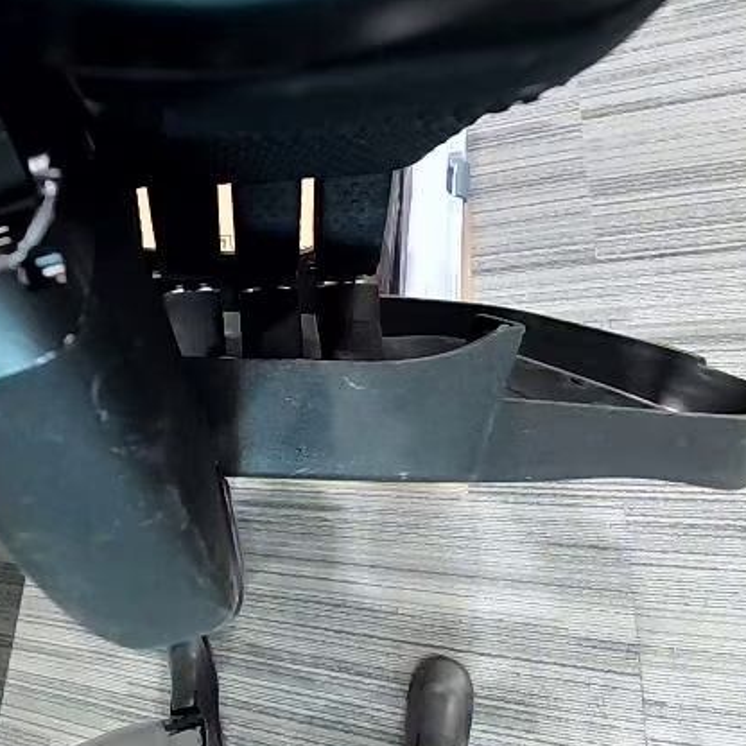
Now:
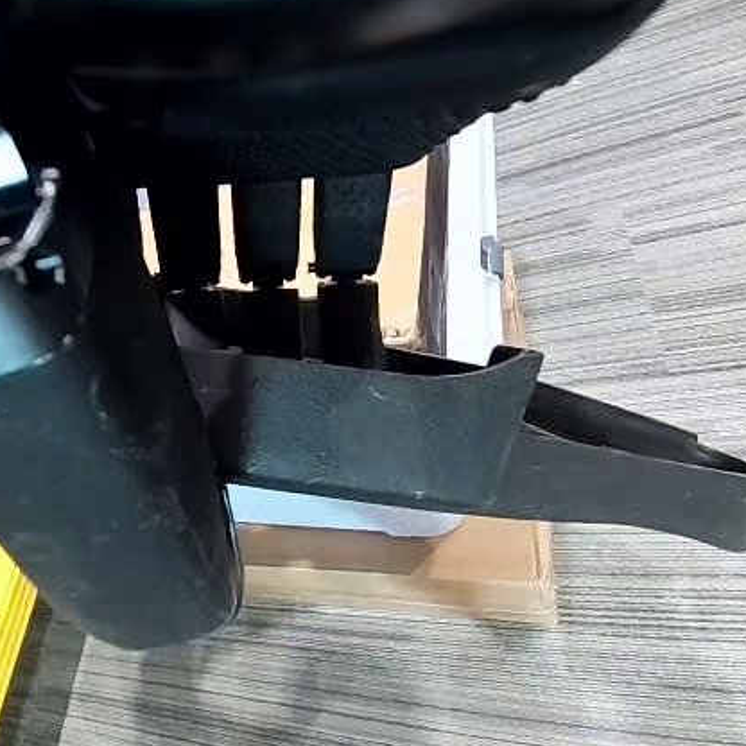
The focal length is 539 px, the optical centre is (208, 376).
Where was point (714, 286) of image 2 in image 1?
[653, 169]
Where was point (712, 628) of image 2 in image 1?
[598, 495]
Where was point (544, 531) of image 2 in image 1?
hidden
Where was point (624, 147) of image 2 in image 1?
hidden
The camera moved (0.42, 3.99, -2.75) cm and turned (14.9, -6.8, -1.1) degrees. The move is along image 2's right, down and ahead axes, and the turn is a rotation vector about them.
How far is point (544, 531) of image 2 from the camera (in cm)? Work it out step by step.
Same point in image 1: hidden, so can't triangulate
Depth ≈ 57.0 cm
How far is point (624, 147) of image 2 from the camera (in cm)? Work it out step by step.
Same point in image 1: hidden, so can't triangulate
Depth ≈ 87.8 cm
